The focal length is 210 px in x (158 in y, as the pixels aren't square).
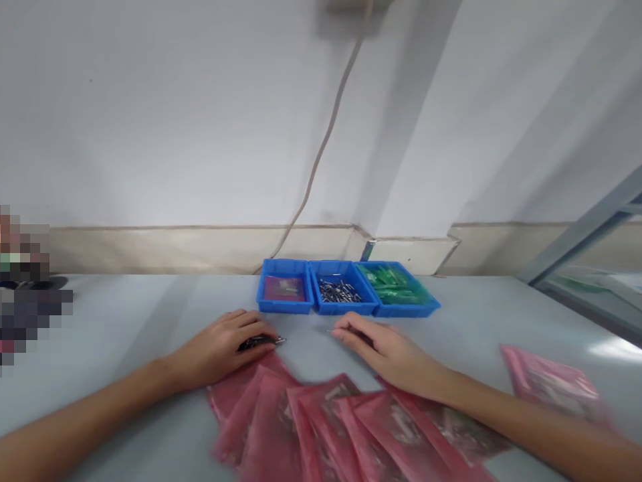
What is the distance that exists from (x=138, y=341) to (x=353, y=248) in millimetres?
507

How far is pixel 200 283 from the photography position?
1.348 ft

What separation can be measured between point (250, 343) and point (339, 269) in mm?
276

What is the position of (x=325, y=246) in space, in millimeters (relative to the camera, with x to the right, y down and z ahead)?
(6, 18, 548)

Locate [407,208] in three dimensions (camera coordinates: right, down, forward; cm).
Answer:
(15.4, -8.1, 44.5)

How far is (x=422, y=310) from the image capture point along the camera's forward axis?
0.414m

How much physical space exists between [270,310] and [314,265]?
0.522 ft

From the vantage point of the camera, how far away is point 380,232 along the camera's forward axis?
18.61 inches

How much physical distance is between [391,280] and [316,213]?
0.239 m

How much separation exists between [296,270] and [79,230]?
1.766 feet

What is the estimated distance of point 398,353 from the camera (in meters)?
0.284

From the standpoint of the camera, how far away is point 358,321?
313 mm

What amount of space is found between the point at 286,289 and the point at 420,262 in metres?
0.311

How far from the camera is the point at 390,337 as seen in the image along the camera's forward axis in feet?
0.954

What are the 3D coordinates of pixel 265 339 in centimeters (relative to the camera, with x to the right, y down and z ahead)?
(-8.7, 20.5, 32.2)

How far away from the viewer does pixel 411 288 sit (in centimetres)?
44.1

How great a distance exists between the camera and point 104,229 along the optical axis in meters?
0.394

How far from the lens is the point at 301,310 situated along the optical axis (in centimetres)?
37.1
